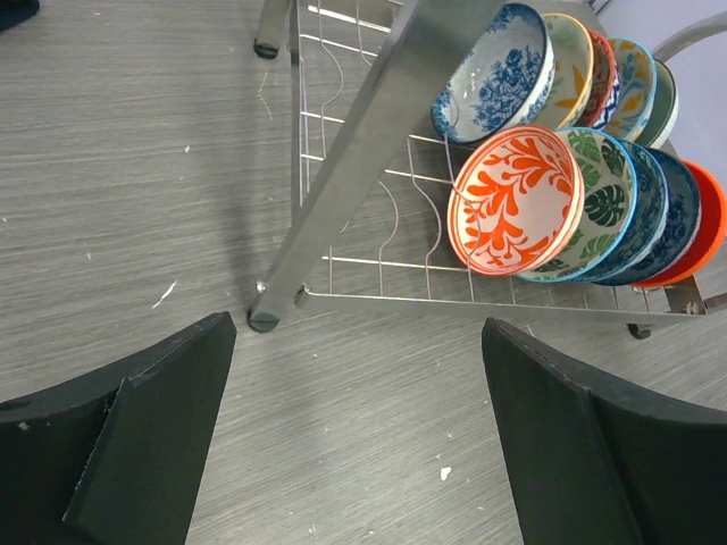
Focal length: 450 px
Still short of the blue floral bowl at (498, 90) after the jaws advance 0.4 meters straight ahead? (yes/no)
no
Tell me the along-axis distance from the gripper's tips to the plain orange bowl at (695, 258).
around 0.149 meters
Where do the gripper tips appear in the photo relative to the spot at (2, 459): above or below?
above
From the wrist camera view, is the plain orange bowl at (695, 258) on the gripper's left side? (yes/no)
no
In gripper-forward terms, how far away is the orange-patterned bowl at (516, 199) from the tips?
around 0.204 meters
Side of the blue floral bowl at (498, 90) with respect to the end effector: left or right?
right
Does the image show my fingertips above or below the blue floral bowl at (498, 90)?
below
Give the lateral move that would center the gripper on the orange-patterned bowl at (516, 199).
0.129 meters to the right
